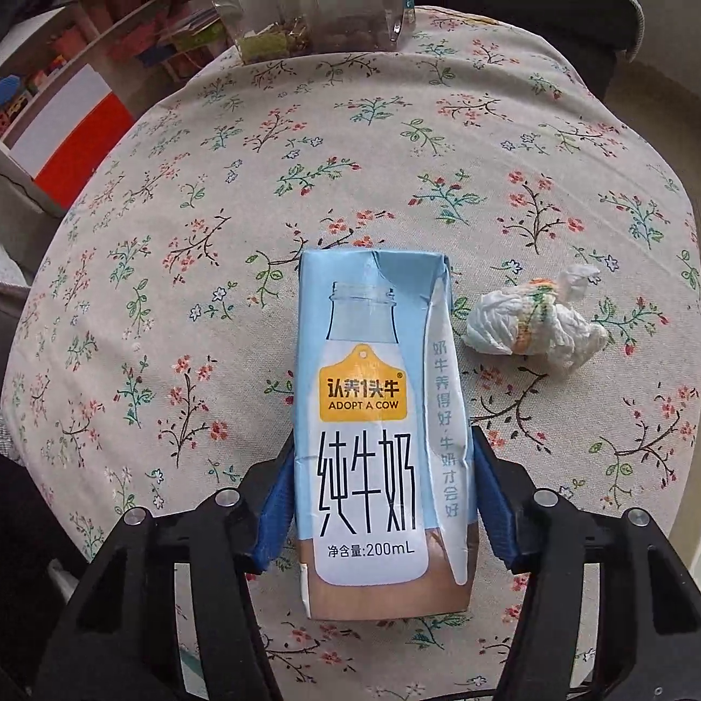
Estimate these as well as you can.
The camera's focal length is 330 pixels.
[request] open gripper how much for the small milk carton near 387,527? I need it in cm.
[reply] Looks like 5.2 cm.
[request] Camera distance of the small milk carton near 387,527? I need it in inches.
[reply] 3.4 in or so.
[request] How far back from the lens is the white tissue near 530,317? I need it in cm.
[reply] The white tissue near 530,317 sits about 12.0 cm away.
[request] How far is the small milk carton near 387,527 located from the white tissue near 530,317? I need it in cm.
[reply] Just about 9.1 cm.
